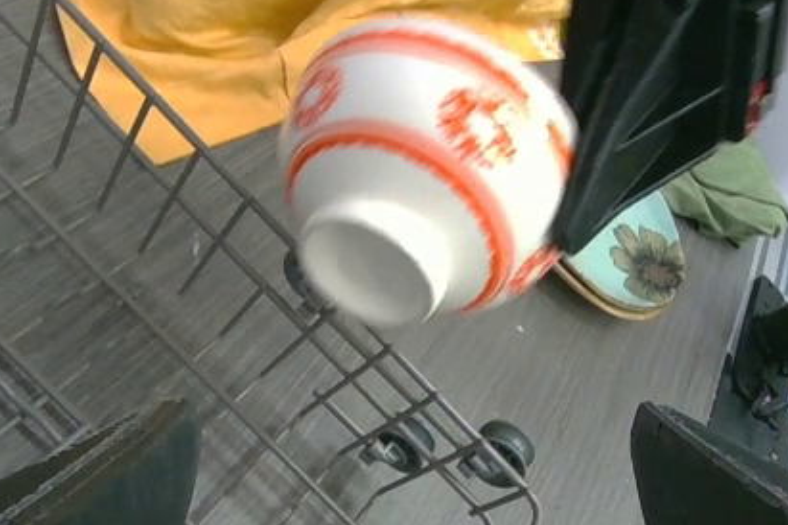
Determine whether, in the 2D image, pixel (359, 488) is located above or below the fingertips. below
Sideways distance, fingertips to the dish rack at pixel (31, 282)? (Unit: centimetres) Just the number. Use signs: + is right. -18.2
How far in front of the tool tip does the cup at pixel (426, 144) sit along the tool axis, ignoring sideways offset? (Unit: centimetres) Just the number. 10.0
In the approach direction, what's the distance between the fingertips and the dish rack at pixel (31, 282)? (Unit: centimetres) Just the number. 16.0
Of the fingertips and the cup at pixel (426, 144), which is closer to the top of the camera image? the cup at pixel (426, 144)
